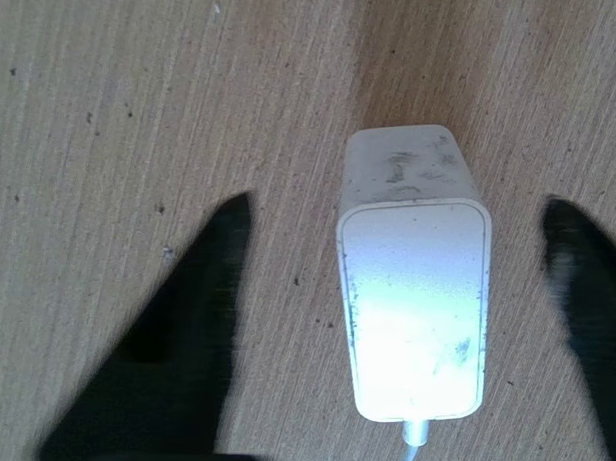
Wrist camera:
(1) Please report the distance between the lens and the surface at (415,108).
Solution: I'd say 5.6 inches.
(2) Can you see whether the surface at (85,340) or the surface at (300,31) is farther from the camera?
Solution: That's the surface at (85,340).
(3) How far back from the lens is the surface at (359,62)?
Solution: Roughly 5.6 inches.
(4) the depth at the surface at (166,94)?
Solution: Around 6.0 inches.
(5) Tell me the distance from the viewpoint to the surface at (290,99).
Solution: Roughly 5.8 inches.
